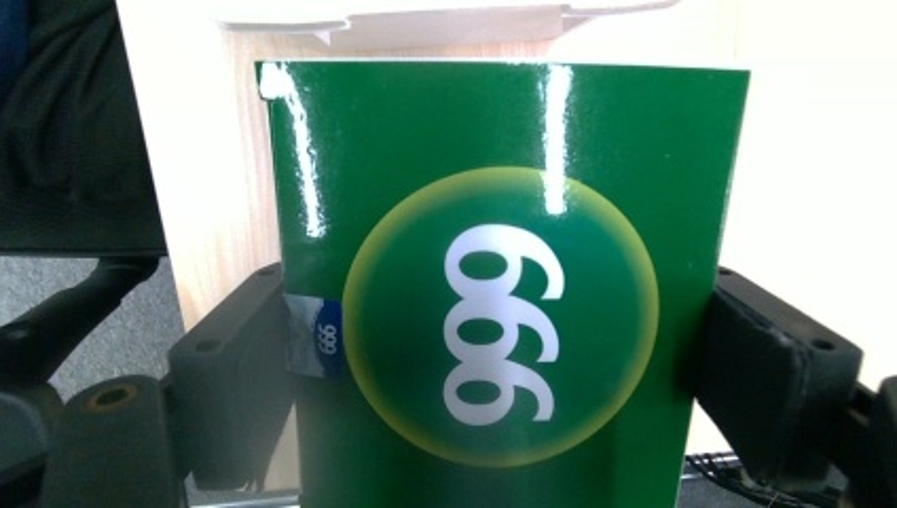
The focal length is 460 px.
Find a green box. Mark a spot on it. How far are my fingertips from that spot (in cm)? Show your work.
Where the fingertips would meet: at (484, 280), depth ≈ 11.2 cm
Green box: at (506, 307), depth ≈ 7.7 cm
Ahead = object depth - fingertip depth = 7.7 - 11.2 = -3.5 cm
Right of the fingertips ≈ 0.1 cm
Down from the fingertips ≈ 0.2 cm
Distance = sqrt(ahead^2 + right^2 + down^2) = sqrt((-3.5)^2 + 0.1^2 + 0.2^2) = 3.5 cm
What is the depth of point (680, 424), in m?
0.085
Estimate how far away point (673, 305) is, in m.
0.079
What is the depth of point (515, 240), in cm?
7.4
